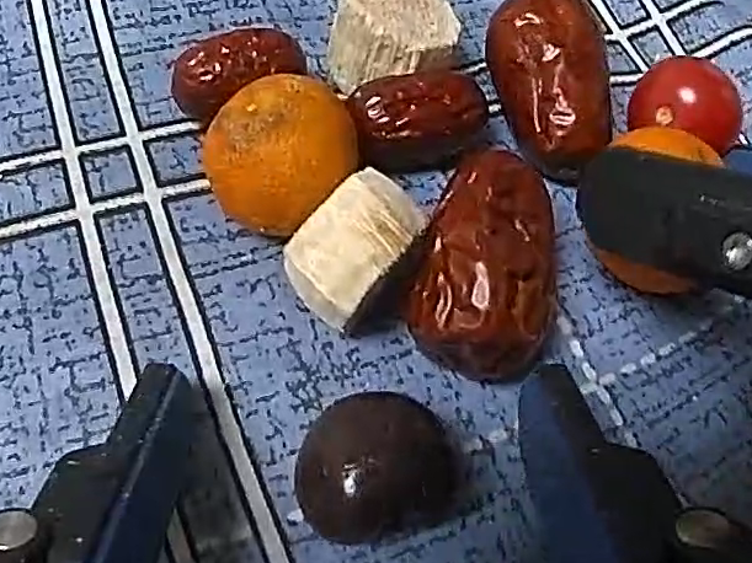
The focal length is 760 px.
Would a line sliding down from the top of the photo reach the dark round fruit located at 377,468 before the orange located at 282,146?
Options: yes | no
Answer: no
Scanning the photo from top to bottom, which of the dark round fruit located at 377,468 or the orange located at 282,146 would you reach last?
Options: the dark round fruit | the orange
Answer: the dark round fruit
